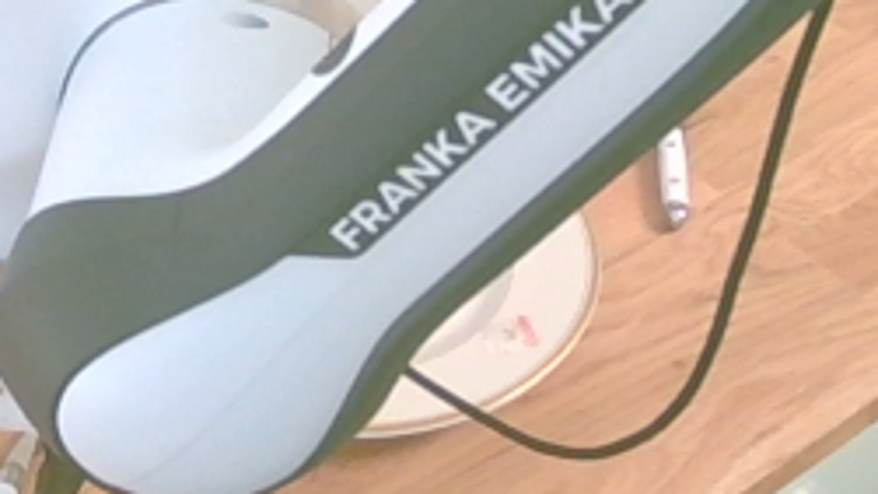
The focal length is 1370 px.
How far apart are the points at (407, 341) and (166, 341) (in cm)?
5.5
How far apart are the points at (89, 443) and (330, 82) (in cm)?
10.7
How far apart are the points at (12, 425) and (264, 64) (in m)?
0.224
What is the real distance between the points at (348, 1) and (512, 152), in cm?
12.4
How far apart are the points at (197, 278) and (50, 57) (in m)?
0.107
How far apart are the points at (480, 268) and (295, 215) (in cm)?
4.3
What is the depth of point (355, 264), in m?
0.298
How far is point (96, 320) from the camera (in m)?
0.309
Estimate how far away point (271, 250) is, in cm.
29.5
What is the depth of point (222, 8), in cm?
37.3
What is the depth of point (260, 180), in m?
0.293
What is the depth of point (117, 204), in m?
0.320
